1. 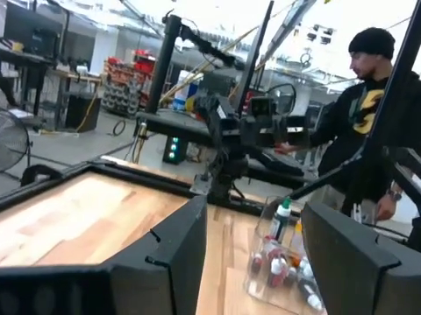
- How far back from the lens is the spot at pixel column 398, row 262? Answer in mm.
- 58 mm
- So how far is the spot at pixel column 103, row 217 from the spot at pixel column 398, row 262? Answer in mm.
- 524 mm
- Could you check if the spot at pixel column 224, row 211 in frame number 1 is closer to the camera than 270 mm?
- no
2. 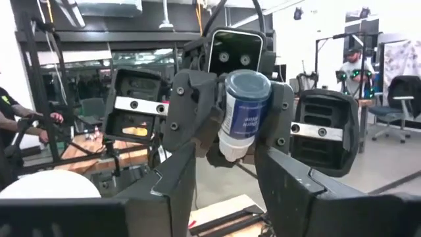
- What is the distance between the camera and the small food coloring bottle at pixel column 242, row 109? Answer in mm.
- 90 mm
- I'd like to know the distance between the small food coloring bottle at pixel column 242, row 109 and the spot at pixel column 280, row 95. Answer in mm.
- 17 mm
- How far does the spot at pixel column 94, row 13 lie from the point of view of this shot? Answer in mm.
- 4032 mm
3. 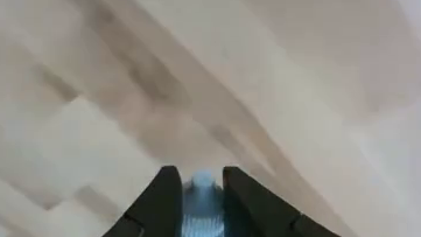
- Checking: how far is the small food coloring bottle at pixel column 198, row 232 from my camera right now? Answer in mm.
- 101 mm
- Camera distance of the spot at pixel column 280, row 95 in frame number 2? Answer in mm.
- 90 mm
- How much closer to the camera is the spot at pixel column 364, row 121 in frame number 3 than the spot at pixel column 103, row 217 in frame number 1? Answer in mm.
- 343 mm
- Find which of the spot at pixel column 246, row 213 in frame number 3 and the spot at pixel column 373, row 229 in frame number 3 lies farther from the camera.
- the spot at pixel column 373, row 229 in frame number 3
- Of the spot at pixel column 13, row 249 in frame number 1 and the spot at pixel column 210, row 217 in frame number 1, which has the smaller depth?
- the spot at pixel column 13, row 249 in frame number 1
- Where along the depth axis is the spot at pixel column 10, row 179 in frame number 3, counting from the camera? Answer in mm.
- 217 mm
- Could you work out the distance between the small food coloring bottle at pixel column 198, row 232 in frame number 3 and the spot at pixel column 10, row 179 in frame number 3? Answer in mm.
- 165 mm
